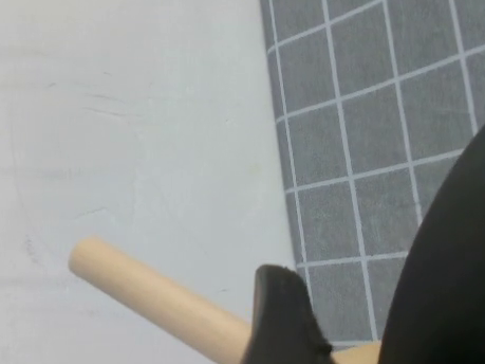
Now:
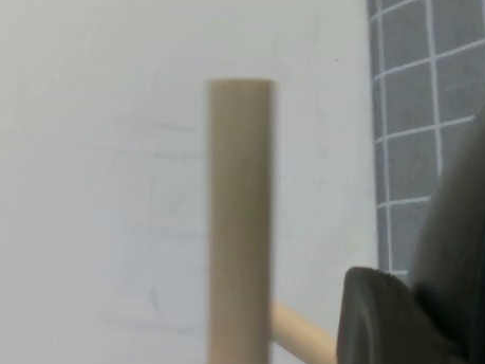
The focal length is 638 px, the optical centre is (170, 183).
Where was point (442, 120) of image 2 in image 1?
[331, 16]
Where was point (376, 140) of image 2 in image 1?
[268, 49]
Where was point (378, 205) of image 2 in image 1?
[277, 120]
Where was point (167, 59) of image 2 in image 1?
out of view
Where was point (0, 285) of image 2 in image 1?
out of view
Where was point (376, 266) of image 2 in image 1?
[280, 184]
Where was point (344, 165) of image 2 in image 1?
[237, 80]
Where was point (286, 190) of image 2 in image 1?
[173, 112]
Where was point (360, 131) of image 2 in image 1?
[251, 42]
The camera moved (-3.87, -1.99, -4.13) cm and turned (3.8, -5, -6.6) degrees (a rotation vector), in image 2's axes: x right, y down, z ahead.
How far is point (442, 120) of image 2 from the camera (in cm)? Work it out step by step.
In image 1: (331, 16)
Lens distortion: small
Corrected for the turn = (331, 16) rotated by (-3.8, 5, 6.6) degrees = (405, 79)
Disparity in y = 79 − 120 = -41 px
Pixels from centre = 79 − 183 = -104 px
Depth = (focal length × move down − pixels from centre × move ahead) ÷ disparity = (638 × (-1.99) − (-104) × (-4.13)) ÷ (-41) = (-1269.62 − 429.52) ÷ (-41) = -1699.14 ÷ (-41) = 41.4 cm
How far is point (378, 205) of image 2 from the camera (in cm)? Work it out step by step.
In image 1: (277, 120)
Lens distortion: small
Corrected for the turn = (277, 120) rotated by (-3.8, 5, 6.6) degrees = (339, 178)
Disparity in x = 339 − 378 = -39 px
Pixels from centre = 339 − 170 = 169 px
Depth = (focal length × move right − pixels from centre × move ahead) ÷ disparity = (638 × (-3.87) − 169 × (-4.13)) ÷ (-39) = (-2469.06 − (-697.97)) ÷ (-39) = -1771.09 ÷ (-39) = 45.4 cm
